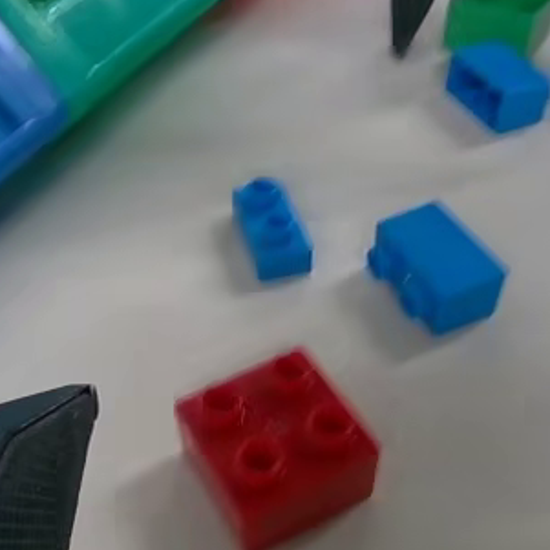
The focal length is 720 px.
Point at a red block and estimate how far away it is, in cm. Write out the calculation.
Position in the image: (275, 444)
Edges: (242, 373), (323, 523)
Size in pixels = sqrt((323 - 242)^2 + (523 - 373)^2) = 170 px
True size ≈ 3.6 cm
Distance from the camera = focal length * true size / size in pixels = 720 * 3.6 / 170 = 15.2 cm
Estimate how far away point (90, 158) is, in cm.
23.9
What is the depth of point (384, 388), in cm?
17.4
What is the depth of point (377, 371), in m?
0.178
